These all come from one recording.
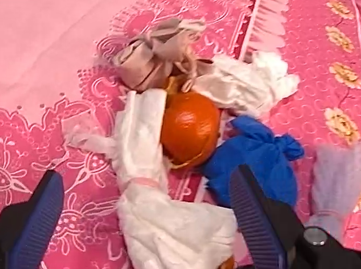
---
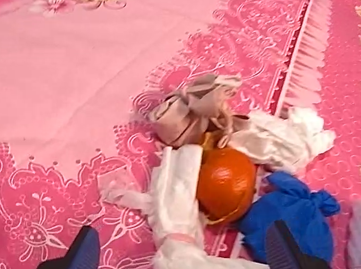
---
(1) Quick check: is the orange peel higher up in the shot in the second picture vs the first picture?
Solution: no
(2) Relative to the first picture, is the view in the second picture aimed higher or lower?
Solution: higher
